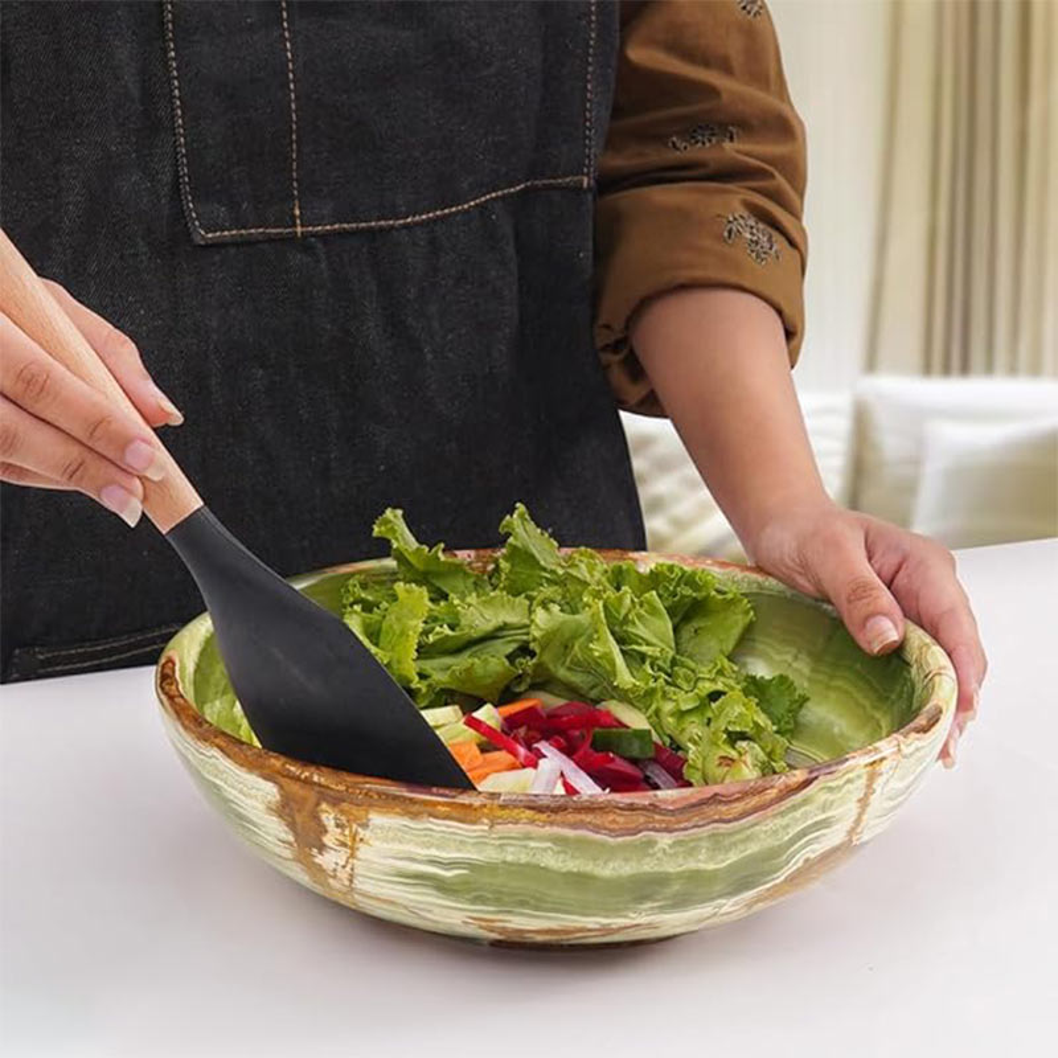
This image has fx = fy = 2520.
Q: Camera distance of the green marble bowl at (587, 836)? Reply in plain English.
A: The distance between the lens and the green marble bowl at (587, 836) is 897 millimeters.
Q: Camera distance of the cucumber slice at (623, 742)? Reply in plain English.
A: The distance between the lens and the cucumber slice at (623, 742) is 1061 millimeters.
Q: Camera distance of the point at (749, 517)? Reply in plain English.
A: The distance between the lens and the point at (749, 517) is 1300 millimeters.
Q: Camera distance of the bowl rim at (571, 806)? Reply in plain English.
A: The distance between the lens and the bowl rim at (571, 806) is 896 millimeters.
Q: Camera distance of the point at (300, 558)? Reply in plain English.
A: The distance between the lens and the point at (300, 558) is 1430 millimeters.
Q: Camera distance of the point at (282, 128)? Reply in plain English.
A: The distance between the lens and the point at (282, 128) is 1374 millimeters.
